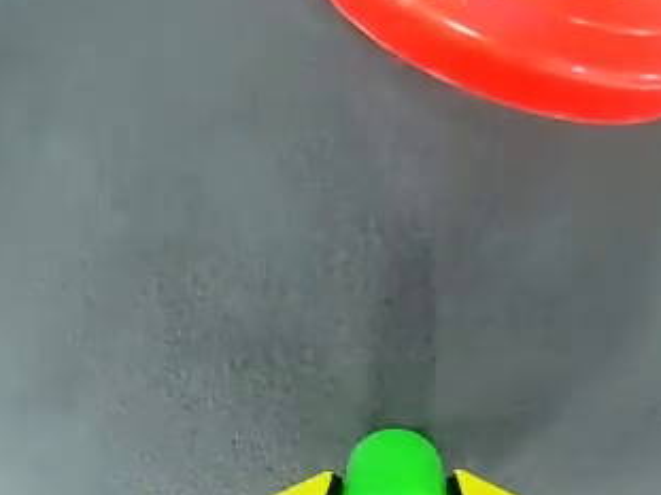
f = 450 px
Of the surface at (396, 462) and the surface at (458, 160), which one is farther from the camera?
Answer:
The surface at (458, 160), by depth.
distance from camera to the surface at (137, 379)?
Answer:
About 123 millimetres from the camera.
How far does the camera sit from the surface at (313, 411)?
Answer:
Roughly 115 millimetres from the viewpoint.
Checking: how far is the surface at (279, 349) from the surface at (313, 411)?
Answer:
Estimated: 19 millimetres.
The surface at (107, 368) closer than 300 millimetres to the lens? (Y/N)
Answer:
Y
Looking at this photo, what's the depth of the surface at (415, 262)?
Answer:
It's roughly 116 millimetres from the lens.
